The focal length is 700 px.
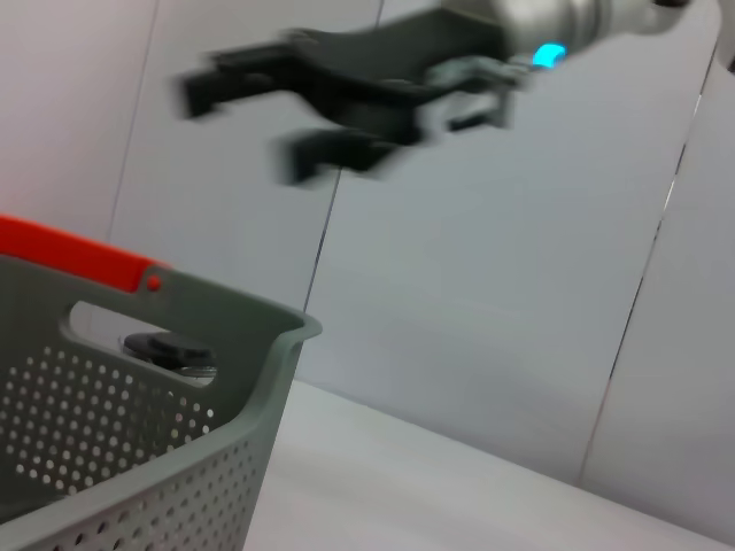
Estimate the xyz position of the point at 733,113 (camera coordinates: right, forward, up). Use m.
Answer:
(0.404, 0.765, 0.180)

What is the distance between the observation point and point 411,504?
0.64m

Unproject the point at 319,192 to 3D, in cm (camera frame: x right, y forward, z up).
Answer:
(-5.1, 88.4, 11.0)

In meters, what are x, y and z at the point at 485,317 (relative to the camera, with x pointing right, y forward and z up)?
(0.154, 0.861, -0.047)

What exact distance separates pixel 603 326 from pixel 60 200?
606 millimetres

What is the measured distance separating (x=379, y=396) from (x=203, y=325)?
517 millimetres

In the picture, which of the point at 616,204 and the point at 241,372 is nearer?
the point at 241,372

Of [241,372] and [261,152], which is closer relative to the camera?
[241,372]

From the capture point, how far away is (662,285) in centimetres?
80.9

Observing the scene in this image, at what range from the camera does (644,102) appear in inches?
31.27

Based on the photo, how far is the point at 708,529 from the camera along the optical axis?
0.80 meters

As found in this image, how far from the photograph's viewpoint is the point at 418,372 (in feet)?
2.92

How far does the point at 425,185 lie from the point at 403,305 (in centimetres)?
15.4

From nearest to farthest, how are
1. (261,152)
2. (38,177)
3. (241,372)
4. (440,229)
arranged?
(241,372), (38,177), (261,152), (440,229)

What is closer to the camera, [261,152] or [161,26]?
[161,26]

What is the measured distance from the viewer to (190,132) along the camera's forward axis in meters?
0.62

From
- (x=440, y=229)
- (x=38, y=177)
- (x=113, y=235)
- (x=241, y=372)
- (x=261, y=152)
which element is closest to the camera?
(x=241, y=372)

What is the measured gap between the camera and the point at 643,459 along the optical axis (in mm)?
826

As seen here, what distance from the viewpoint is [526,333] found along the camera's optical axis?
0.85 meters

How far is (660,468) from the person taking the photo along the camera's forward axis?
0.82 m

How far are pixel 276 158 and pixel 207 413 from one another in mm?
406

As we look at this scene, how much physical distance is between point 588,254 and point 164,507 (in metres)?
0.67

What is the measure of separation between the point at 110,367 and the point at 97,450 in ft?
0.17
